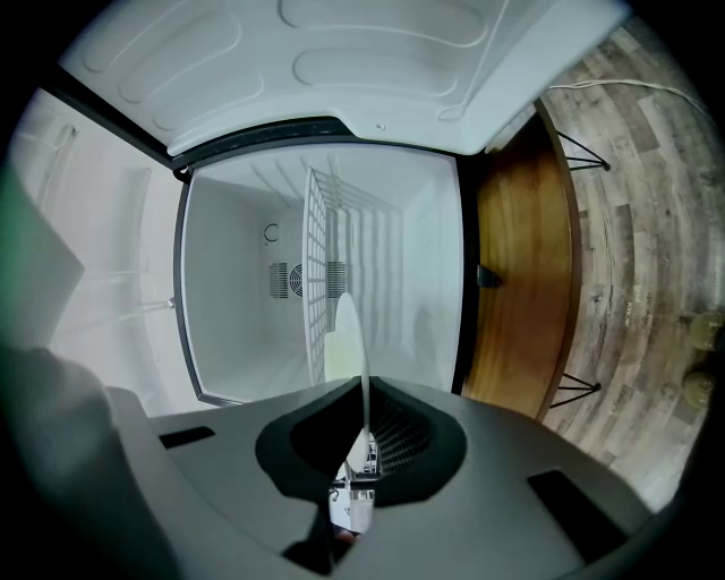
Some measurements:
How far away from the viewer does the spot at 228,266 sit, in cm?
About 28.8 cm from the camera.
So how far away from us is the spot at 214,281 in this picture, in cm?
That's 25.5 cm.
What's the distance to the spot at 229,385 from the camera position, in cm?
That's 23.6 cm.
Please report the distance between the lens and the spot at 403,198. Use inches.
I'd say 13.4 in.
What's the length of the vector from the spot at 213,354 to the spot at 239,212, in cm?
About 29.1 cm apart.
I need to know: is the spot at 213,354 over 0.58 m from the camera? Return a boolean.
false
